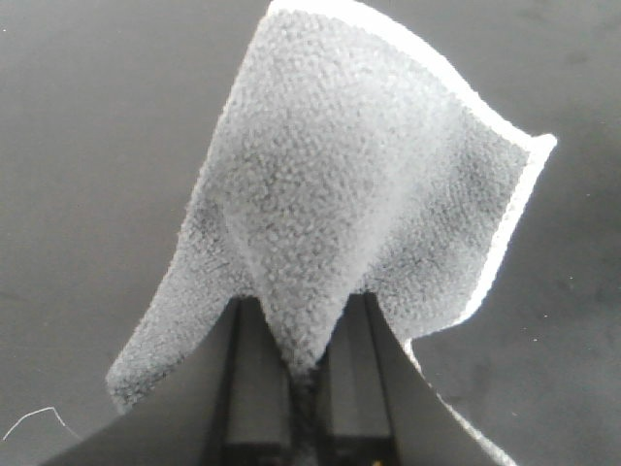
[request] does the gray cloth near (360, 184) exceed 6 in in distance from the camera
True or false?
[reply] False.
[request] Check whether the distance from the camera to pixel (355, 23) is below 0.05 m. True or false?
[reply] False.
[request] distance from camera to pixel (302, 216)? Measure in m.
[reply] 0.105 m.
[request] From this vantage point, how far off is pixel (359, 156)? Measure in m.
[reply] 0.105 m.
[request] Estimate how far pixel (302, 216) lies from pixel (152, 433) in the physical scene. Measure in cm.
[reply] 5.3 cm.
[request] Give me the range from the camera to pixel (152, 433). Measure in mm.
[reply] 65 mm.
